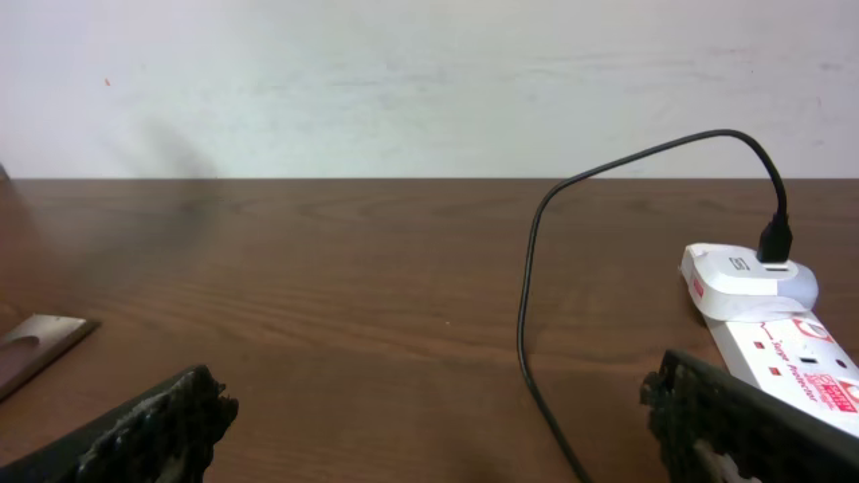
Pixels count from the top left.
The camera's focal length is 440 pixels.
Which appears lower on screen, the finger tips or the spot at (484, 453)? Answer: the spot at (484, 453)
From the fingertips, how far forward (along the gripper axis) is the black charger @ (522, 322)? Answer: 0.215 m
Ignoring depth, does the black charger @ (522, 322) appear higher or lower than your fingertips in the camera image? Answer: higher
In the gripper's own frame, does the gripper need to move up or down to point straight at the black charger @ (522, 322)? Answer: down
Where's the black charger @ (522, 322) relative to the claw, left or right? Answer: right
